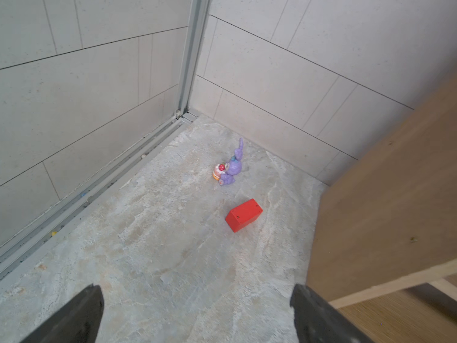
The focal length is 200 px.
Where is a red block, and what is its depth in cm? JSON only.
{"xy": [245, 212], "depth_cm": 33.9}
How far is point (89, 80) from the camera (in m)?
0.29
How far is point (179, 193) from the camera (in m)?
0.37
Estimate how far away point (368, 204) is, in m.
0.28
